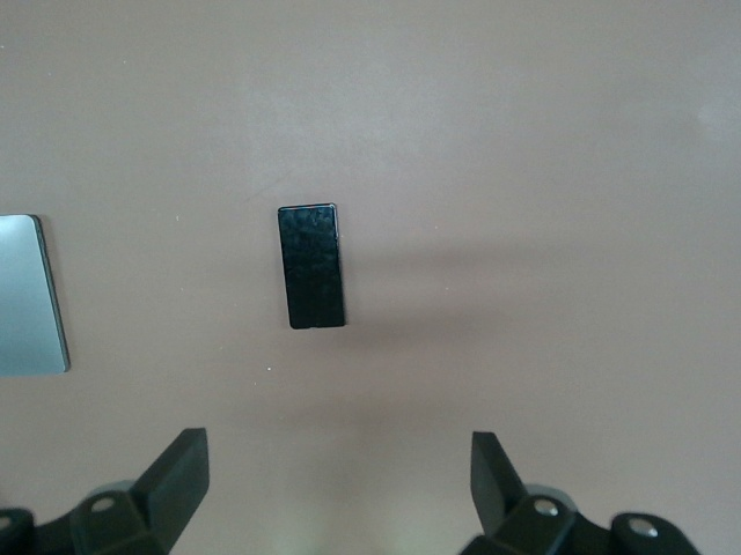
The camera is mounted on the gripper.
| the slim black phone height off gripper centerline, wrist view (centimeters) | up: 7 |
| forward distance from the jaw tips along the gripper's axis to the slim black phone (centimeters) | 41 |
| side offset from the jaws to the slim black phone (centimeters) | left: 6 |
